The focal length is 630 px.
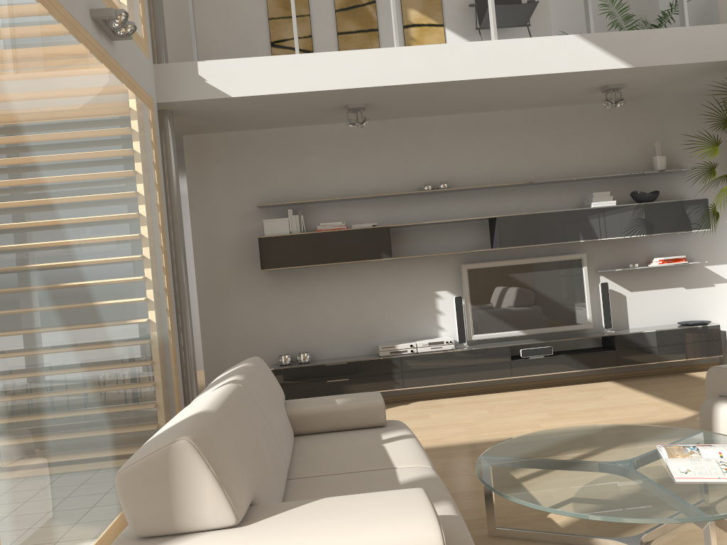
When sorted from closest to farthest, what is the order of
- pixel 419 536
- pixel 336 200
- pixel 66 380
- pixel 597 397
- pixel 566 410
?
pixel 419 536 < pixel 66 380 < pixel 566 410 < pixel 597 397 < pixel 336 200

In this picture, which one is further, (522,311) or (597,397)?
(522,311)

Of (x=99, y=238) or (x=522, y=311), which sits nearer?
(x=99, y=238)

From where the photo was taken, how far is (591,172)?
20.3ft

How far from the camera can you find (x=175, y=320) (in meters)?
4.81

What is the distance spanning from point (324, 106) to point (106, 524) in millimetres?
3655

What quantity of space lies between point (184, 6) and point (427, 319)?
377 cm

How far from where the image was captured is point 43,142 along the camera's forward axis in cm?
277

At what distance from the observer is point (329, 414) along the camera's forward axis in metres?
3.27

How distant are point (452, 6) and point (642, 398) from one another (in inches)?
158

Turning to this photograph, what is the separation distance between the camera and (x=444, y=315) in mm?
6091

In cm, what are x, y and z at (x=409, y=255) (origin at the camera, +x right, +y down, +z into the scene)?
(44, -17, 608)

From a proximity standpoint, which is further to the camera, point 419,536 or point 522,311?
point 522,311

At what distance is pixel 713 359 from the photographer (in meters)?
6.24

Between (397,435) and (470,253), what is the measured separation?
3270mm

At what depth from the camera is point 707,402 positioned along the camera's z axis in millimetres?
3298

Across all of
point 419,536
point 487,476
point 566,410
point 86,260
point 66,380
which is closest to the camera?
point 419,536

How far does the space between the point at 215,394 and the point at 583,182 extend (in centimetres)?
492

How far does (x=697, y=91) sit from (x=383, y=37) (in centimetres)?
309

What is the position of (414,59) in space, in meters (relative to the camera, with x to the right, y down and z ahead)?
(0.40, -1.68, 4.99)

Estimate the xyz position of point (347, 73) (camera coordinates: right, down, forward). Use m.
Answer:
(-0.13, -1.57, 4.95)

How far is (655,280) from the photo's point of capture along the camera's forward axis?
6218 mm

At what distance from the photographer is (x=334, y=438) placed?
3160 mm
